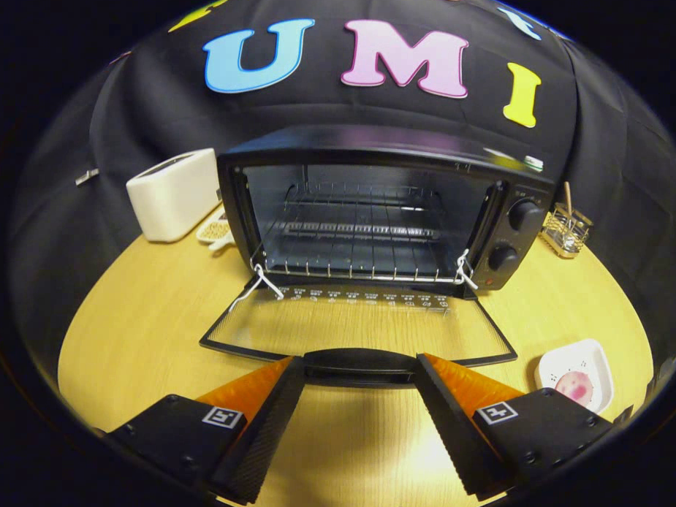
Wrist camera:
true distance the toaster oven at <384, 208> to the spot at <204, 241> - 0.331 m
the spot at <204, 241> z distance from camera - 0.394 m
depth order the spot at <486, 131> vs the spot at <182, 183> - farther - The spot at <486, 131>
